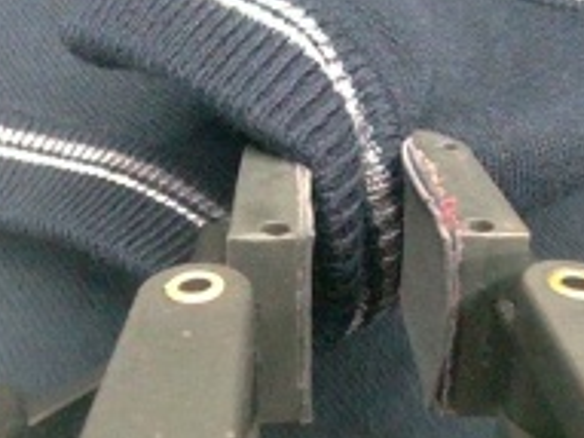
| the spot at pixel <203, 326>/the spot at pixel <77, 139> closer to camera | spot at pixel <203, 326> |
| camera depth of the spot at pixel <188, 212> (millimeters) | 122 |
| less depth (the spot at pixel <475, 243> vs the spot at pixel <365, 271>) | spot at pixel <475, 243> |
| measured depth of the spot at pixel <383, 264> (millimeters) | 108 |
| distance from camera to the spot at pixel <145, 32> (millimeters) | 109 |
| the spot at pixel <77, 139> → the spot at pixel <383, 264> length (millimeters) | 64 |
